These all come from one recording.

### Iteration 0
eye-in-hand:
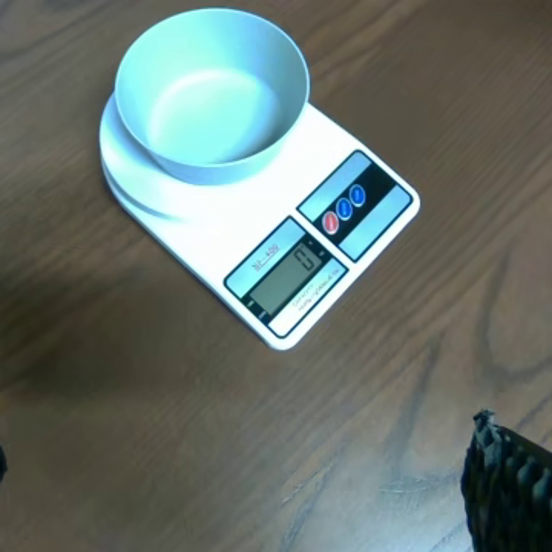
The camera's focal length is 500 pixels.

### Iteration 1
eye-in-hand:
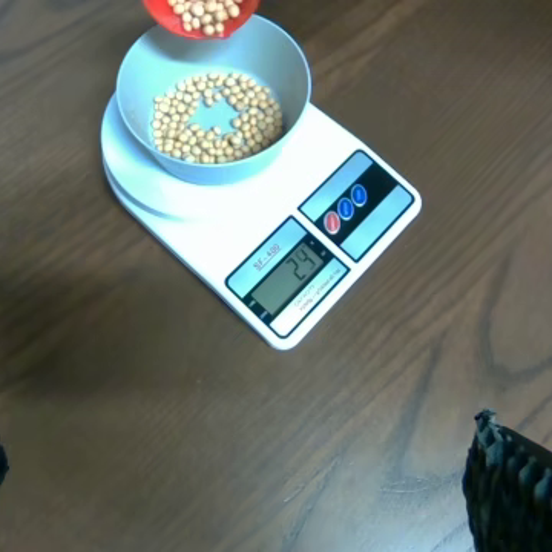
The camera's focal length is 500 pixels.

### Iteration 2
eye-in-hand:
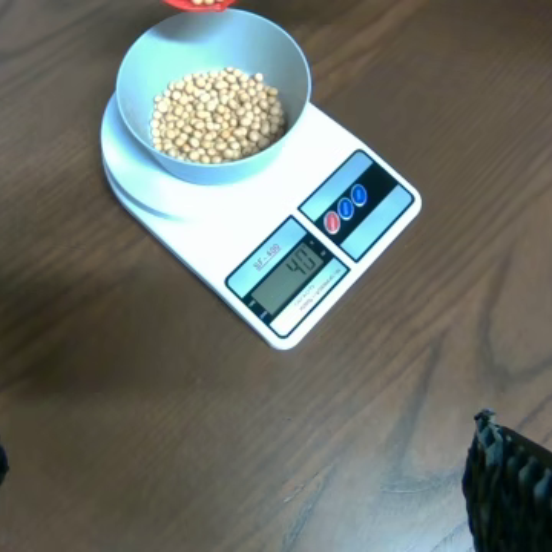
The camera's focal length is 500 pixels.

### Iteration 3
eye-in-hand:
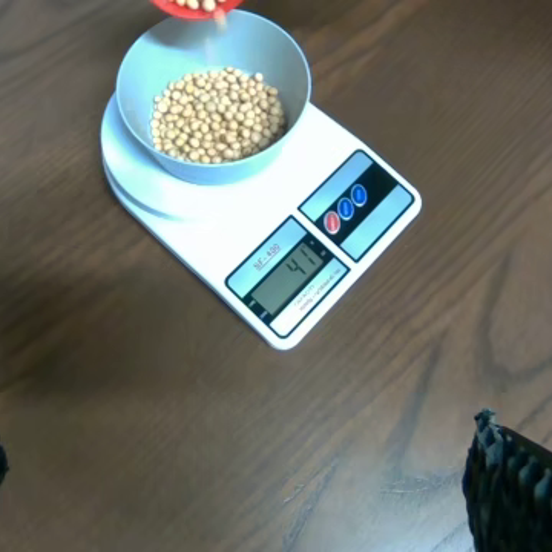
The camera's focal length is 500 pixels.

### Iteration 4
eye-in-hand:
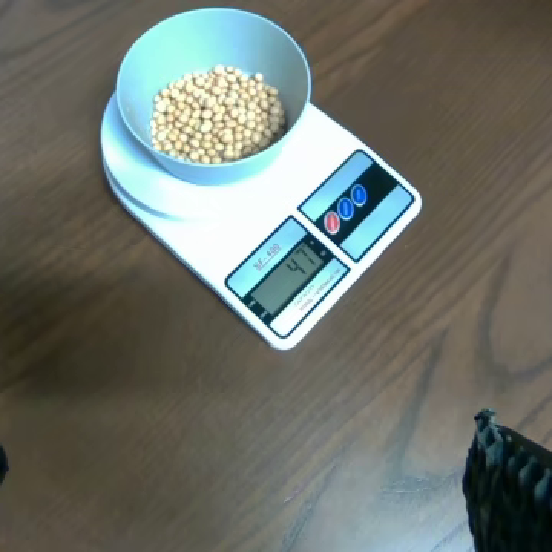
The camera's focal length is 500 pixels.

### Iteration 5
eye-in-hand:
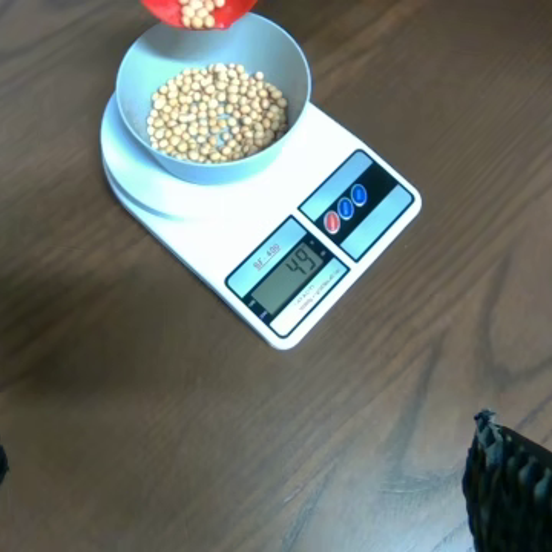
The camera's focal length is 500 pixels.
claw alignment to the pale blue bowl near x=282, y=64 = Right 0.031 m, up 0.053 m
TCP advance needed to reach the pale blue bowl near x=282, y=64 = 0.289 m
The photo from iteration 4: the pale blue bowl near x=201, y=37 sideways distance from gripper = Left 0.024 m
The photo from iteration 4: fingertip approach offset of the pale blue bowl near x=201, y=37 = 0.305 m
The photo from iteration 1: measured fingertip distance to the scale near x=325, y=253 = 0.256 m
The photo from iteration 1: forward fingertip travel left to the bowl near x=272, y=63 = 0.300 m
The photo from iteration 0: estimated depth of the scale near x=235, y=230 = 0.339 m
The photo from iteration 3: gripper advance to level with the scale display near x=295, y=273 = 0.229 m
